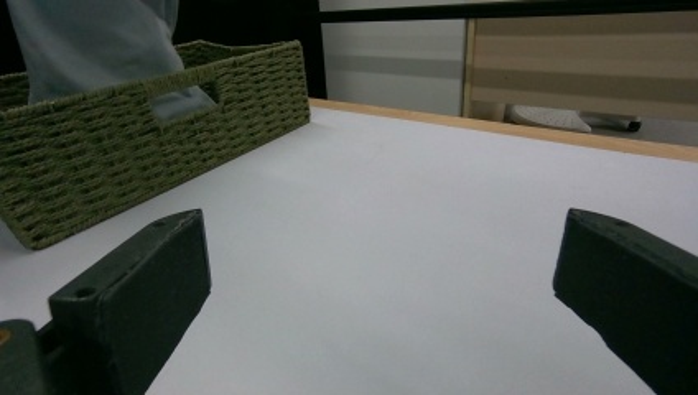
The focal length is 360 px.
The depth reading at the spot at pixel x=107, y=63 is 36.2 centimeters.
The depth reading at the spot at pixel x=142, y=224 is 35.0 centimeters.
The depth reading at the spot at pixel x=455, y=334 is 20.8 centimeters.
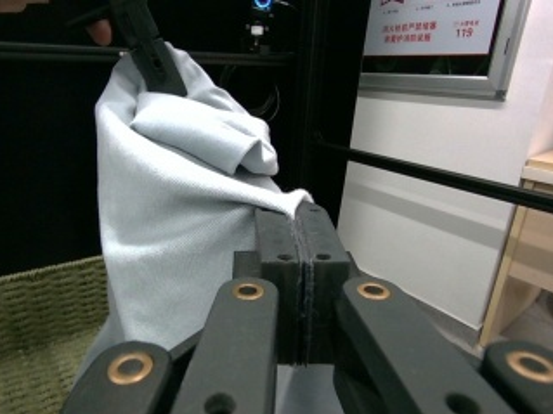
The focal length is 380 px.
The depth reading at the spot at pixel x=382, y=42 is 150.0 centimeters.
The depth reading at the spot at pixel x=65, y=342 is 48.8 centimeters.
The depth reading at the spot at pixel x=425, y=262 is 157.8 centimeters.
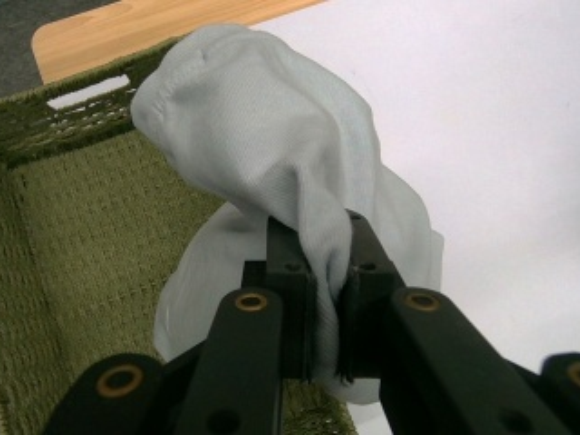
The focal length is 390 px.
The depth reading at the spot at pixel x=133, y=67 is 34.5 centimeters.
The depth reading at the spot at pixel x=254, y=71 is 11.3 centimeters.
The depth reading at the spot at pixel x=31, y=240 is 40.7 centimeters.
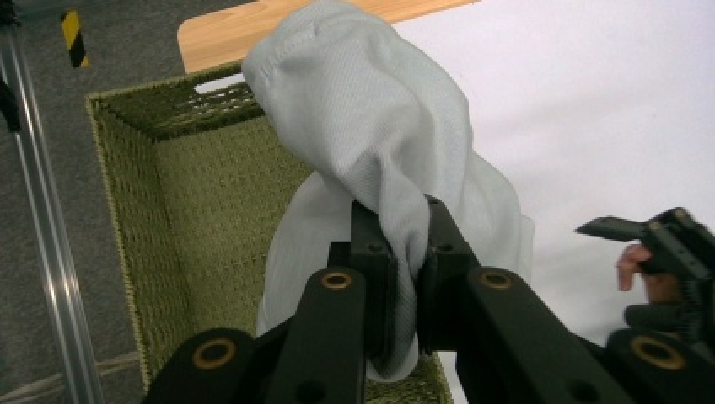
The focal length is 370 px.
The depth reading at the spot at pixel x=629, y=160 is 47.5 centimeters.
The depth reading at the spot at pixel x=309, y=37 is 11.6 centimeters.
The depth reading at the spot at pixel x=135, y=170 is 39.1 centimeters.
